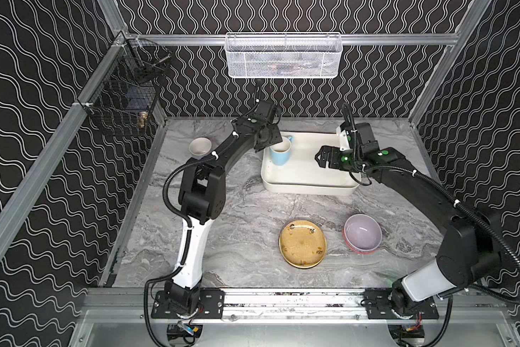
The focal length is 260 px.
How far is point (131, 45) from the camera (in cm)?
93.6
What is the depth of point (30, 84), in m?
0.59
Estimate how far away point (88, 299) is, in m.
0.78
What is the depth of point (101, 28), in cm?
85.5
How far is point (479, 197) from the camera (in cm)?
85.6
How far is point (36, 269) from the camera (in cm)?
60.0
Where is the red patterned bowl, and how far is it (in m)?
(351, 246), 0.803 m
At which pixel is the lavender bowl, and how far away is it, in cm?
(362, 232), 85.7 cm
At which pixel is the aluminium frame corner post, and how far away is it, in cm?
(109, 3), 83.6 cm
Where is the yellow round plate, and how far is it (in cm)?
(302, 244), 84.7 cm
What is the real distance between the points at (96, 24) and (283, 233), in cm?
88.1
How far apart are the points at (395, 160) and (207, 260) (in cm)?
63.7
